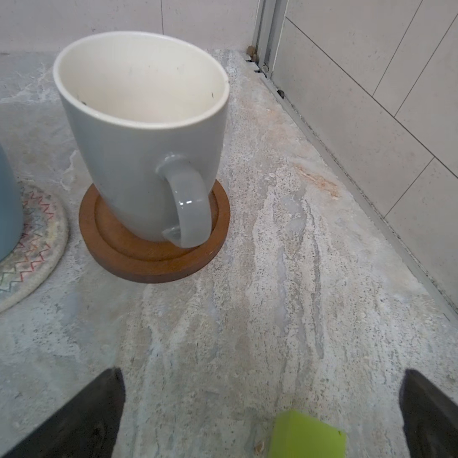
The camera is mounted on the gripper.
Which lies nearer to the arm's fingertips, the dark wooden disc or the small lime-green cube? Return JSON. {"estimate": "small lime-green cube"}
